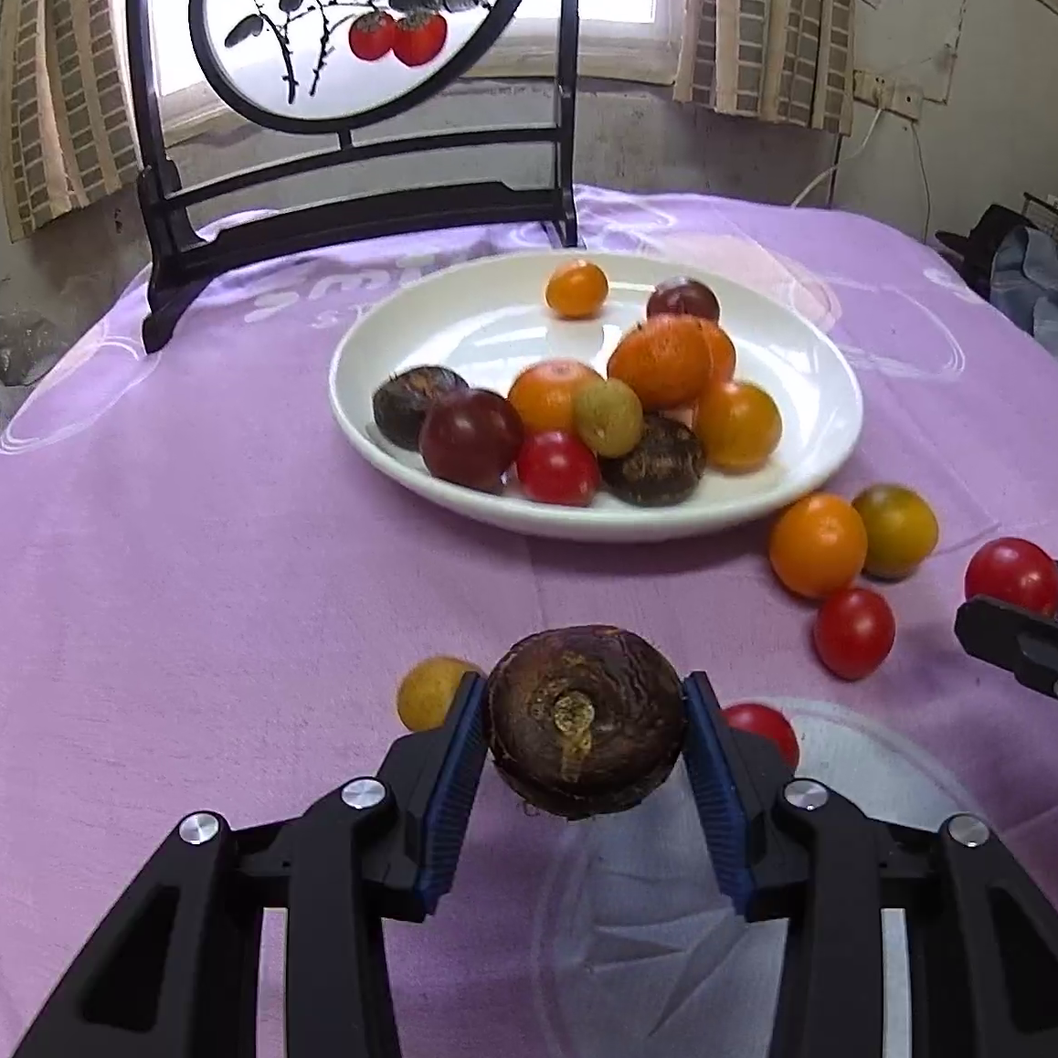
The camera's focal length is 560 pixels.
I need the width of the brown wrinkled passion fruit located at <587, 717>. It measures about 0.04m.
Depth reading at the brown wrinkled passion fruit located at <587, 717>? Depth: 0.10m.
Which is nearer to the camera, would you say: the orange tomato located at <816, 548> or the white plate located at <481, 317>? The closer one is the orange tomato.
